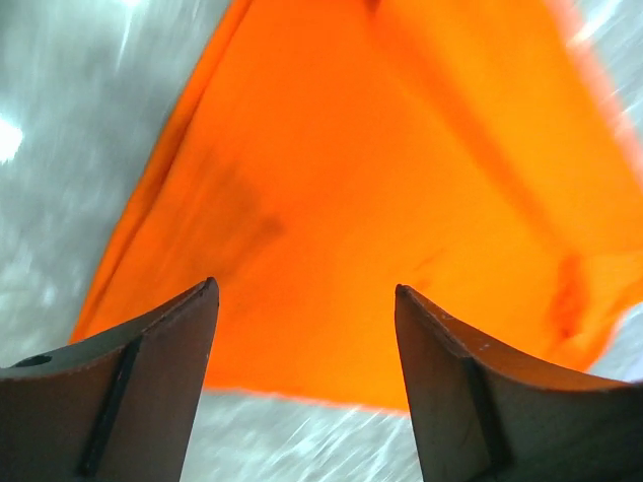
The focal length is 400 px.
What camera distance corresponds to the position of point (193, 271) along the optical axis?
0.678ft

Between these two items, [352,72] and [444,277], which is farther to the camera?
[444,277]

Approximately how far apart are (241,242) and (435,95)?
0.456 ft

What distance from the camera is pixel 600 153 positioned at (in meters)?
0.335

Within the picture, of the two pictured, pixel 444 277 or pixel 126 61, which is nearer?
pixel 126 61

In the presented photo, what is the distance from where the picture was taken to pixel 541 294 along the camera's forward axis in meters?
0.393

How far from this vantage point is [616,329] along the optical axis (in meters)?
0.526

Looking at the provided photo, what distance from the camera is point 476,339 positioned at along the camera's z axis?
0.302 feet

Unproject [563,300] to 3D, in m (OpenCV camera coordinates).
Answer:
(0.258, 0.064, 0.420)

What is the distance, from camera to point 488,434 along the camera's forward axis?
0.066 m

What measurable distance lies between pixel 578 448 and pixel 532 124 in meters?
0.280

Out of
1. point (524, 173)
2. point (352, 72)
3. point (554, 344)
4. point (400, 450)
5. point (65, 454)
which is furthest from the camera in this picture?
point (554, 344)

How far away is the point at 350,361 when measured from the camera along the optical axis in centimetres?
30.0

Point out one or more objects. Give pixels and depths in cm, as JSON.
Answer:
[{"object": "t-shirt", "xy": [383, 181], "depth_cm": 24.1}]

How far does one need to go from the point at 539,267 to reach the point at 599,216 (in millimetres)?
80

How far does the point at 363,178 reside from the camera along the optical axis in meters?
0.233

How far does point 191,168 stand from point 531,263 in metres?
0.311

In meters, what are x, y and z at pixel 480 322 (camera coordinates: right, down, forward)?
(0.145, 0.074, 0.362)
